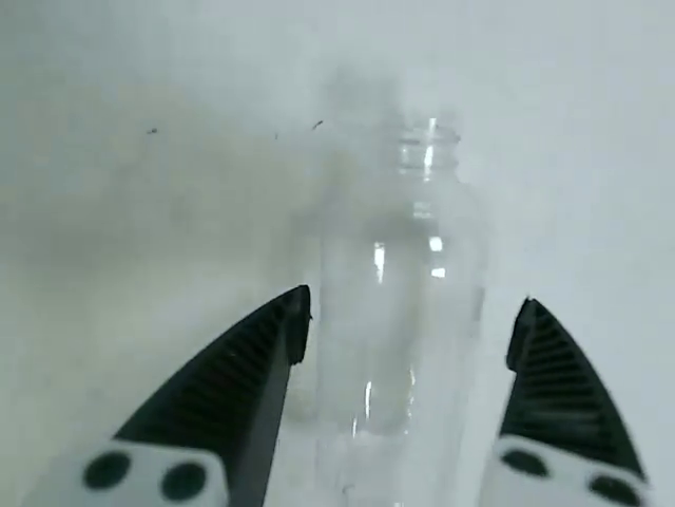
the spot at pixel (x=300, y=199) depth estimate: 13.8 cm
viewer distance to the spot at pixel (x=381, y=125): 13.5 cm
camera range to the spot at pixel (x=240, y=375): 10.0 cm
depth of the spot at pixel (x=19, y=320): 13.9 cm
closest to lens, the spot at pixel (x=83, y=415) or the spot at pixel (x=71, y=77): the spot at pixel (x=71, y=77)
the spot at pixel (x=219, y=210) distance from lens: 13.6 cm
